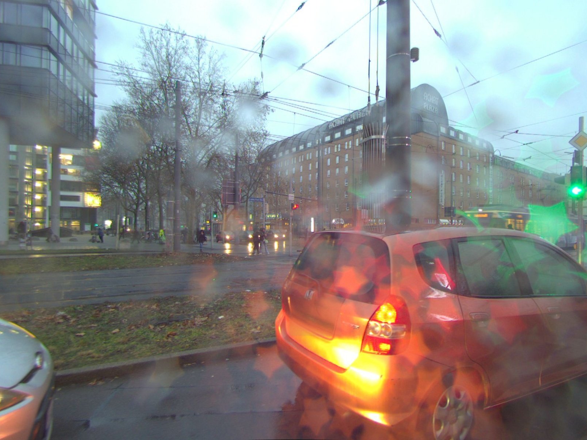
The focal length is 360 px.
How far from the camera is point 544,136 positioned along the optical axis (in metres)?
10.6

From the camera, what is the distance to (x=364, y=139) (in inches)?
254

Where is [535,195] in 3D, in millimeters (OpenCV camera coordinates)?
(7319, -710, 10888)

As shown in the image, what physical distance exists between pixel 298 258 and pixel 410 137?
409 cm

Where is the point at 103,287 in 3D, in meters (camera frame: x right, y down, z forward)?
(-4.71, 1.61, 8.95)

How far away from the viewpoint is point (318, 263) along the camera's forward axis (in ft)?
11.2

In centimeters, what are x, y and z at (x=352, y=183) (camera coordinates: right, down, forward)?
(103, -61, 633)

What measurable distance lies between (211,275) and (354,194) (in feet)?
22.2

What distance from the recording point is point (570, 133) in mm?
10309

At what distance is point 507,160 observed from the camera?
443 inches

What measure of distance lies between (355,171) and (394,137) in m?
0.91

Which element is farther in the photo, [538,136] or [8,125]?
[8,125]

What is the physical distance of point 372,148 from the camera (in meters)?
6.26

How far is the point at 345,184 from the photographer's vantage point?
20.9 ft

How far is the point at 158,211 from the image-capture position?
157 ft

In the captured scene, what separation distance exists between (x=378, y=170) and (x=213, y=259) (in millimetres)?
11869

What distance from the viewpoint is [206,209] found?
37465 mm

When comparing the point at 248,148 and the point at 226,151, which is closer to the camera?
the point at 226,151

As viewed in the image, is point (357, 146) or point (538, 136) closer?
point (357, 146)

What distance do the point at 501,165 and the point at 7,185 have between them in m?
34.7

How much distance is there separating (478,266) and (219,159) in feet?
105

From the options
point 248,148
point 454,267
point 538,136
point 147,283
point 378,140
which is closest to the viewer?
point 454,267

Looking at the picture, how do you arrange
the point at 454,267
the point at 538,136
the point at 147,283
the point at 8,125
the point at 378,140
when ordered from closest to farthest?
1. the point at 454,267
2. the point at 378,140
3. the point at 147,283
4. the point at 538,136
5. the point at 8,125
